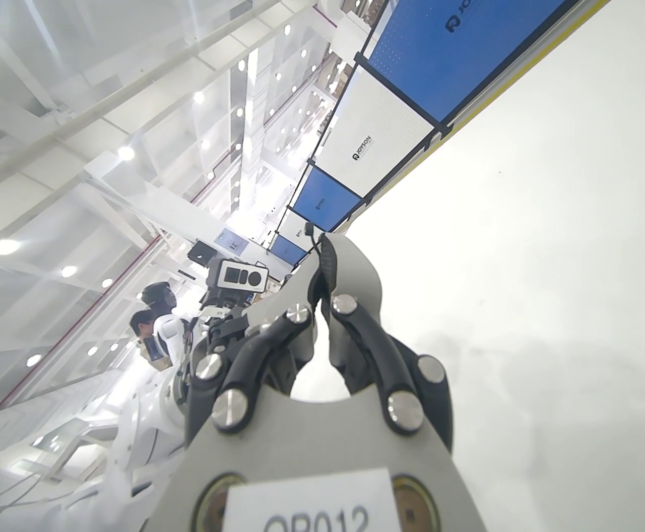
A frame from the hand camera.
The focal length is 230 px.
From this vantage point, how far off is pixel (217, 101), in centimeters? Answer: 382
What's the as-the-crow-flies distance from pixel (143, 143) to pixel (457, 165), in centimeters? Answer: 425
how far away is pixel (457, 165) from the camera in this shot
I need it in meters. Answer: 0.38
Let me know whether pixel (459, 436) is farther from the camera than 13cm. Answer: Yes
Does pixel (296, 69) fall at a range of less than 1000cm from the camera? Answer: Yes
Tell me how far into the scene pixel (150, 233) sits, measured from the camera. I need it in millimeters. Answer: 3938
